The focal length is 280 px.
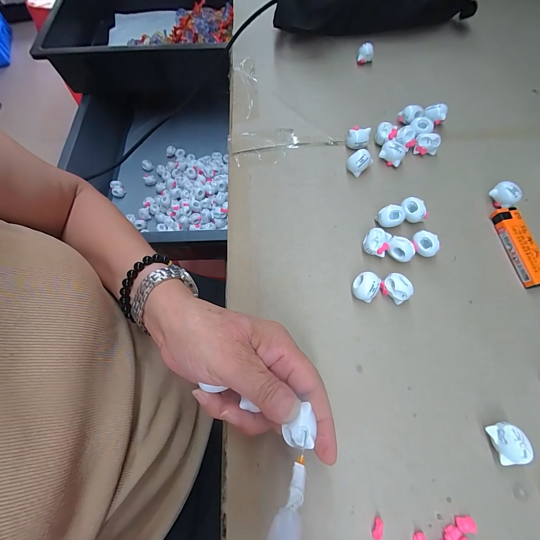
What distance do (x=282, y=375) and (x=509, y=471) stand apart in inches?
7.39

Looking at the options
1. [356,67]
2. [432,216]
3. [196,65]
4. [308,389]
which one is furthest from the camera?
[196,65]

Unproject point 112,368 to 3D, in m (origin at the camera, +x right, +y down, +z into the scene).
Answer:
(-0.125, 0.079, 0.220)

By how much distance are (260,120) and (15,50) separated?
2.293 m

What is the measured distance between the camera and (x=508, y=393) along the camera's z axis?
0.227 meters

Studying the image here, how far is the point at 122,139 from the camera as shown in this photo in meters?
0.754

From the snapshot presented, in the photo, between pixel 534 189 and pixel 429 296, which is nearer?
pixel 429 296

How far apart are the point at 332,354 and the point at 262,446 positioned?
0.094m

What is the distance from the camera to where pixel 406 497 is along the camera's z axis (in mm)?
200

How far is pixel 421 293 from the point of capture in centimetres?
25.9

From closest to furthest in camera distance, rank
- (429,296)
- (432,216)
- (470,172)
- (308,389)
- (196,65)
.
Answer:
(308,389) < (429,296) < (432,216) < (470,172) < (196,65)

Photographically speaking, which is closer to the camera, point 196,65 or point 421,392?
point 421,392

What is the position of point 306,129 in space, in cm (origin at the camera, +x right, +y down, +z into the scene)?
(4.4, -17.1, 33.6)

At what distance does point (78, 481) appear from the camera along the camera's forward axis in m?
0.184

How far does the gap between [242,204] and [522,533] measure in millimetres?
348

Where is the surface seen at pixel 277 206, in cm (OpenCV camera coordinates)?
(0.8, -7.0, 30.2)

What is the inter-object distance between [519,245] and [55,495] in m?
0.413

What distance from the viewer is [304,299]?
263 millimetres

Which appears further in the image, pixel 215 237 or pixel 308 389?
pixel 215 237

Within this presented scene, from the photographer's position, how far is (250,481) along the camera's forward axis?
0.215 metres

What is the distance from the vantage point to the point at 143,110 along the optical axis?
0.653m

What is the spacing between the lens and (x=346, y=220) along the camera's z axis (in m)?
0.293

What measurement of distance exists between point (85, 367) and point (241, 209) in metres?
0.202
